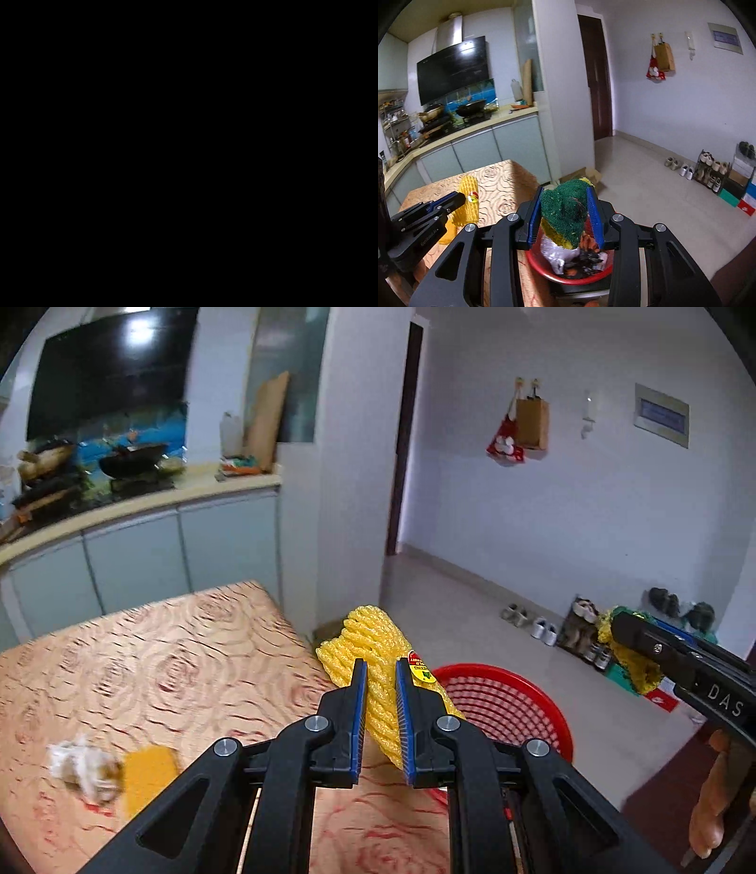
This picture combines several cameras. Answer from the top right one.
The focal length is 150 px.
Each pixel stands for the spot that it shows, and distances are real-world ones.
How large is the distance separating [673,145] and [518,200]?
73.06 inches

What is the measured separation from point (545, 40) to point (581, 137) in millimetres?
737

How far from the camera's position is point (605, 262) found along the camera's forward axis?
0.278 m

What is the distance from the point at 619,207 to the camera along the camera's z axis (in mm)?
1077

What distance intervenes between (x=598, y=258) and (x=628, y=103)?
210.2 cm

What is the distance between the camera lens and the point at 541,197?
0.336 ft

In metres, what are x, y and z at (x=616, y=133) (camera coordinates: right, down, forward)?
(0.857, -0.375, 2.379)

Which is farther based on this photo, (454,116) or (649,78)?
(649,78)

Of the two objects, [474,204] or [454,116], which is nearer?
[474,204]

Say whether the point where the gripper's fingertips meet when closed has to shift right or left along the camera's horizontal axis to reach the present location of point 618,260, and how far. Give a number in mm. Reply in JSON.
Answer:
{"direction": "right", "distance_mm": 22}

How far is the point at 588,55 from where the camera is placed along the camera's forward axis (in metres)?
1.700

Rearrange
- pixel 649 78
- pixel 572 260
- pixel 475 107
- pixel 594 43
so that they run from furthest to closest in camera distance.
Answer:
pixel 594 43, pixel 649 78, pixel 475 107, pixel 572 260

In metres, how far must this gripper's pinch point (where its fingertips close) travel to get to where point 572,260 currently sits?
0.253

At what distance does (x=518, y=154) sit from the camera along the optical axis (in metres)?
1.172

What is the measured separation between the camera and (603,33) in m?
1.617

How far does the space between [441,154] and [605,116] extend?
2207mm

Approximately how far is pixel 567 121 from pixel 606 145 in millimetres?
1263

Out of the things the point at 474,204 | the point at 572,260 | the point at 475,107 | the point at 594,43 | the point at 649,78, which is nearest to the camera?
the point at 474,204

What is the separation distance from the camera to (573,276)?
0.247m

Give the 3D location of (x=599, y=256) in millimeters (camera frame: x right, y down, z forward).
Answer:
(84, 251, 292)

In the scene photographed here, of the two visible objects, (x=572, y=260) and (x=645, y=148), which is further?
(x=645, y=148)

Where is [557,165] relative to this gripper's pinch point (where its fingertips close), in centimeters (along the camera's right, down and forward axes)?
(-5.9, 3.8, 97.7)

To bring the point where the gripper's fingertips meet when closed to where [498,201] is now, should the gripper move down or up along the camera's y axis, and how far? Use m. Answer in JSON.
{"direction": "down", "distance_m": 0.091}

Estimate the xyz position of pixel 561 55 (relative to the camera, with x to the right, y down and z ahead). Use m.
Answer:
(-0.030, -0.630, 0.766)

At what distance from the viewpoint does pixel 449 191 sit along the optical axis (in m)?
0.407

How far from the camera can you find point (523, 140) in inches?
45.20

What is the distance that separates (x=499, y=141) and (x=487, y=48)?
1.063m
